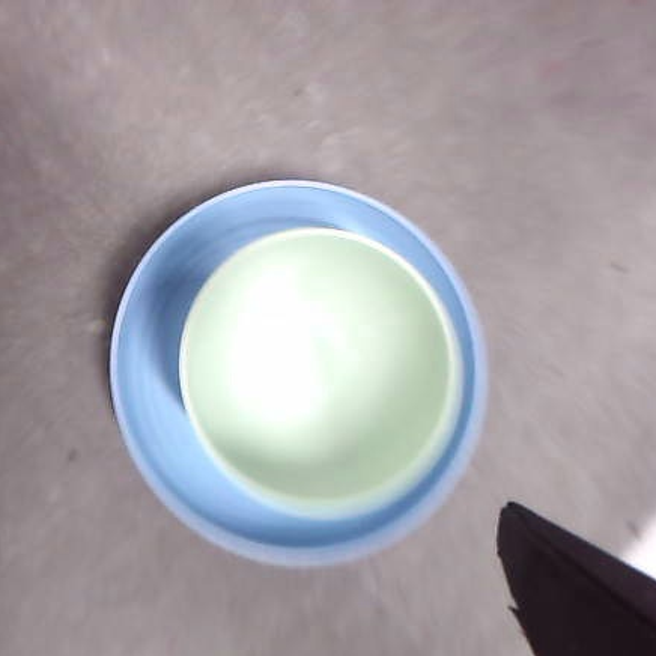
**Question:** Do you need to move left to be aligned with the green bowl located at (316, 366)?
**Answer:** nope

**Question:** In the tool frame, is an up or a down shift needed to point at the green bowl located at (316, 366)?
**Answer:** down

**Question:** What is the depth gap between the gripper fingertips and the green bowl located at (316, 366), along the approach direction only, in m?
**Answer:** 0.246 m

